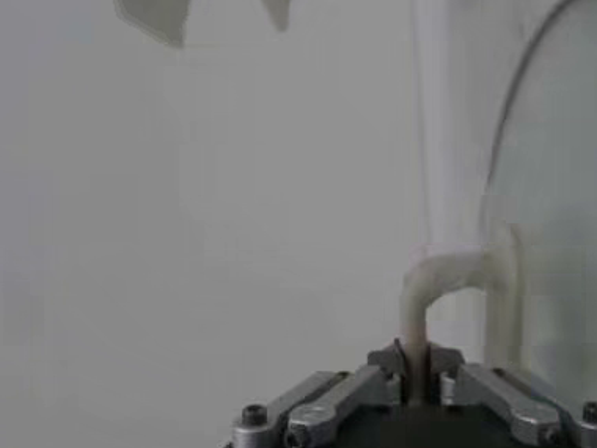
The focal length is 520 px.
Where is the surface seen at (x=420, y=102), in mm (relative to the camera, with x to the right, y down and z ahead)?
(134, -132, 554)

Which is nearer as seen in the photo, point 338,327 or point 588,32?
point 588,32

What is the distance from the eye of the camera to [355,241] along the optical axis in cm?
55.1

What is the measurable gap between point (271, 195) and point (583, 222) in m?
0.380

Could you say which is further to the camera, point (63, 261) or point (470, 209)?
point (63, 261)

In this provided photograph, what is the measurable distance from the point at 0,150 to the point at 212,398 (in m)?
0.329

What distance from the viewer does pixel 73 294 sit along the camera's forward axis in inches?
22.12

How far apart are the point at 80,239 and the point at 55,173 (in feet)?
0.234

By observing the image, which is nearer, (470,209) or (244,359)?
(470,209)

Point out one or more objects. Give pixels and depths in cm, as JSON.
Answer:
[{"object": "thin white handle", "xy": [448, 277], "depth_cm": 21.9}]

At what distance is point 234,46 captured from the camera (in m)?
0.566

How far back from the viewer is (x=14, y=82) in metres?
0.575

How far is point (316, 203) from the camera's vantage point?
1.821ft

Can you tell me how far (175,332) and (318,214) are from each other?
19.0 cm

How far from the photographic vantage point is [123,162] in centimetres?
56.6

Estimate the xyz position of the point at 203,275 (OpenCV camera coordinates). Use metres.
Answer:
(-0.095, 0.054, 0.556)

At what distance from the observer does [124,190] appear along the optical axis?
0.565 meters

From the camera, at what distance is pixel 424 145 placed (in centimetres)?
55.3
